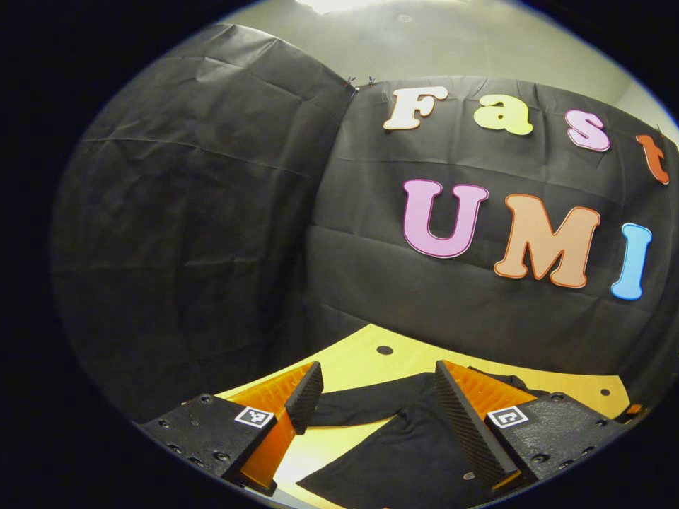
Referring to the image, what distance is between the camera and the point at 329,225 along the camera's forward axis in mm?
1032

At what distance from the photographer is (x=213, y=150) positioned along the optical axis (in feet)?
1.827

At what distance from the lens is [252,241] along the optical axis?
78.7 cm

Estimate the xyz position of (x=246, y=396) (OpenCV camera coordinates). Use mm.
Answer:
(-51, 78, 83)

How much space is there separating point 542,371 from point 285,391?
0.847 metres

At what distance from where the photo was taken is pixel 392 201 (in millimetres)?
848

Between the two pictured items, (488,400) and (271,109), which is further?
(271,109)

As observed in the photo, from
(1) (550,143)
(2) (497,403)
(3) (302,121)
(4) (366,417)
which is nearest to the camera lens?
(2) (497,403)

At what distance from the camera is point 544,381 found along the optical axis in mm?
357

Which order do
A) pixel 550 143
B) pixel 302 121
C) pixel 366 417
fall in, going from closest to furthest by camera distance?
pixel 366 417 → pixel 550 143 → pixel 302 121

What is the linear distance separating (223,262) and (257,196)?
29.0cm

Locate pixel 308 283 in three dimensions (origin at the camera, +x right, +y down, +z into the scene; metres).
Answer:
(-0.156, 0.160, 1.097)

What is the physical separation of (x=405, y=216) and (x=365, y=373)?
0.630 meters

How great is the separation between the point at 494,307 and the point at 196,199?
1.033 metres

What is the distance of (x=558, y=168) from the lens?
17.08 inches

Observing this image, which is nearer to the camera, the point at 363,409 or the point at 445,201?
the point at 363,409

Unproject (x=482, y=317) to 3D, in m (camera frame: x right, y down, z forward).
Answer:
(0.476, 0.246, 0.618)

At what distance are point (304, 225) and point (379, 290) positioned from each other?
1.562 feet

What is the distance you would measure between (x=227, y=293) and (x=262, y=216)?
34.1 centimetres

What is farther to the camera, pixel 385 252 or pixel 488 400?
pixel 385 252

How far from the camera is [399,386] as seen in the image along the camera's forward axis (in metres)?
0.438

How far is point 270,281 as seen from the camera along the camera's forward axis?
2.947 feet

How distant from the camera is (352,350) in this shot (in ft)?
2.013
